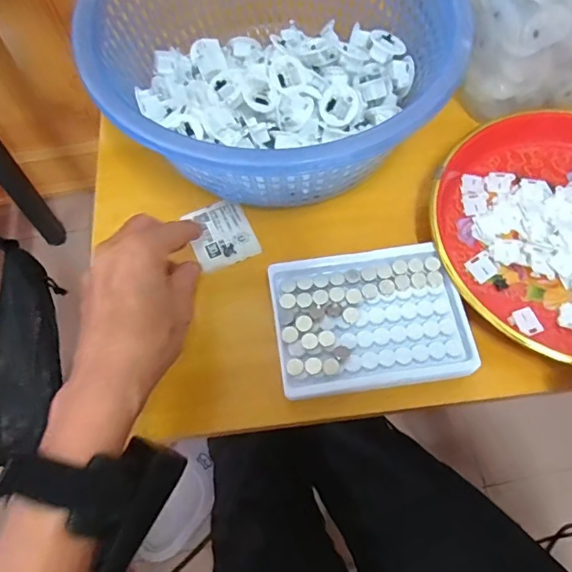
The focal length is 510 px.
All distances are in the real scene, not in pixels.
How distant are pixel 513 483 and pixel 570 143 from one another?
0.55m

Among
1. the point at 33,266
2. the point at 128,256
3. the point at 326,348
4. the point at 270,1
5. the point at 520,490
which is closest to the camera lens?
the point at 128,256

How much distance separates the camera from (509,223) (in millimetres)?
394

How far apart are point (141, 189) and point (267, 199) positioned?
0.389 feet

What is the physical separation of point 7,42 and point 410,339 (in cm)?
88.6

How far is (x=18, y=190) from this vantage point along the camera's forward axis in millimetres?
874

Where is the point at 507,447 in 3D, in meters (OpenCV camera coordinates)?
(0.339, 0.248, 0.765)

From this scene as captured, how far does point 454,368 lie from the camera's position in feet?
1.09

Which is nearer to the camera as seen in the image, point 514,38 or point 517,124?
point 514,38

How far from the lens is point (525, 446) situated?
75.7 centimetres

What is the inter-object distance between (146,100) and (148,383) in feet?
0.81

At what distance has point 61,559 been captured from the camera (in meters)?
0.22

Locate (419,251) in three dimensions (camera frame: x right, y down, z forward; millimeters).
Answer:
(99, -25, 372)

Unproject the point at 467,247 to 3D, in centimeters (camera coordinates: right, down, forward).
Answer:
(14.2, -3.0, 39.1)

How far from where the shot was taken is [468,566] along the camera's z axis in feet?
1.39

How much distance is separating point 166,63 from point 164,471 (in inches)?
13.02

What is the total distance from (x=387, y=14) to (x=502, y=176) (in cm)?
17.5

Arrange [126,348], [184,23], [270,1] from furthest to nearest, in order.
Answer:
[184,23] → [270,1] → [126,348]

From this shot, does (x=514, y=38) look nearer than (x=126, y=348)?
No

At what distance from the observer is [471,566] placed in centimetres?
42.5

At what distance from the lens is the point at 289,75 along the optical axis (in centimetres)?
43.4

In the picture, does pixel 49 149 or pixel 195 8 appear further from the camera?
pixel 49 149

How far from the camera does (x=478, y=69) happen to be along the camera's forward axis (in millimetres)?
411
